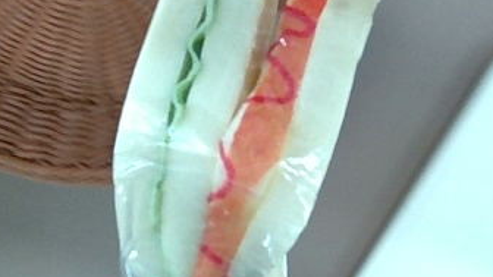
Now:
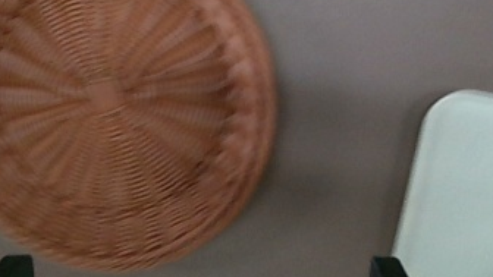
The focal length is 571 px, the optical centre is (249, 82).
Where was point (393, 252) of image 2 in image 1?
[395, 209]
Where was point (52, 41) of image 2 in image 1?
out of view
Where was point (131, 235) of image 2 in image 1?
[79, 136]
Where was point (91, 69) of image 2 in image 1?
out of view
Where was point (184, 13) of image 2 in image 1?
out of view
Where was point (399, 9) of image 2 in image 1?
out of view
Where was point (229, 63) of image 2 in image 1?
out of view
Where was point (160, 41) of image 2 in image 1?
out of view
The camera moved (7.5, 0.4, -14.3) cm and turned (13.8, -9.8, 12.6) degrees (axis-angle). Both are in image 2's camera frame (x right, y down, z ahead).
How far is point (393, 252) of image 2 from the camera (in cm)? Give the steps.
Same point in image 1: (395, 209)
Lens distortion: small
Corrected for the turn = (395, 209) rotated by (-13.8, 9.8, -12.6) degrees = (568, 325)
Shift in x = 568 − 393 = 175 px
Pixels from centre = 568 − 249 = 319 px
Depth = (focal length × move right − pixels from centre × move ahead) ÷ shift = (571 × 7.5 − 319 × (-14.3)) ÷ 175 = (4282.5 − (-4561.7)) ÷ 175 = 8844.2 ÷ 175 = 50.5 cm
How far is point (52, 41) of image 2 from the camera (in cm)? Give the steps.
Same point in image 1: out of view, so can't triangulate
Estimated depth ≈ 50.3 cm
